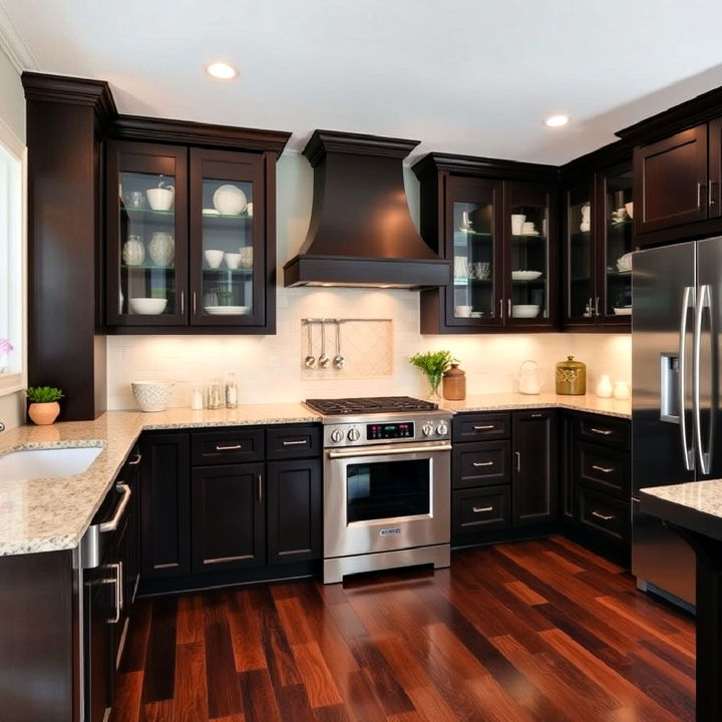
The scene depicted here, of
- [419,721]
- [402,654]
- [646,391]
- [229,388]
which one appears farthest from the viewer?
[229,388]

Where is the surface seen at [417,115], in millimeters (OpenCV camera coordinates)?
(321, -1389, 3277)

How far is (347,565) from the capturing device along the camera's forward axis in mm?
3311

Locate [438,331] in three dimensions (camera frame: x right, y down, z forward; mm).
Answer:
(536, -204, 3990)

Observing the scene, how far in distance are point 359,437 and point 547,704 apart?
159 cm

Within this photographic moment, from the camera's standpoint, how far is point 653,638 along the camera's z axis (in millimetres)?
2627

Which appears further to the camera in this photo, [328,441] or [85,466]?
[328,441]

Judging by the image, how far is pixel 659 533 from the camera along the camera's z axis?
2.94 metres

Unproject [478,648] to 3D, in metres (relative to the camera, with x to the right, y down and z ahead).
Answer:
(0.52, 1.27, 2.55)

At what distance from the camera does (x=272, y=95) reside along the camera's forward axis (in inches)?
118

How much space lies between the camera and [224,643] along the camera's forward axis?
8.59 feet

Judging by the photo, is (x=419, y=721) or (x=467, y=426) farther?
(x=467, y=426)

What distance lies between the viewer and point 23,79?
279 cm

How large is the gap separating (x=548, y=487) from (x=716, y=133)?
90.2 inches

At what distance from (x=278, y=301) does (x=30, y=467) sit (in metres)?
1.92

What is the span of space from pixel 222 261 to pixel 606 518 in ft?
9.20

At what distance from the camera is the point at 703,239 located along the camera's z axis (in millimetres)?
2939

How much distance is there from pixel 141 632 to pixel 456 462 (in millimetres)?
1986

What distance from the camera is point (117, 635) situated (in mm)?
2139

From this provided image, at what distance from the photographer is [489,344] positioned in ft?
14.6

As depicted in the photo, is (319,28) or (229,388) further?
(229,388)

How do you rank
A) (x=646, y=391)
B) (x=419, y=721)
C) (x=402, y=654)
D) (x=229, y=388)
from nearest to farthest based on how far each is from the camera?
1. (x=419, y=721)
2. (x=402, y=654)
3. (x=646, y=391)
4. (x=229, y=388)

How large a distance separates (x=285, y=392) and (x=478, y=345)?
60.4 inches
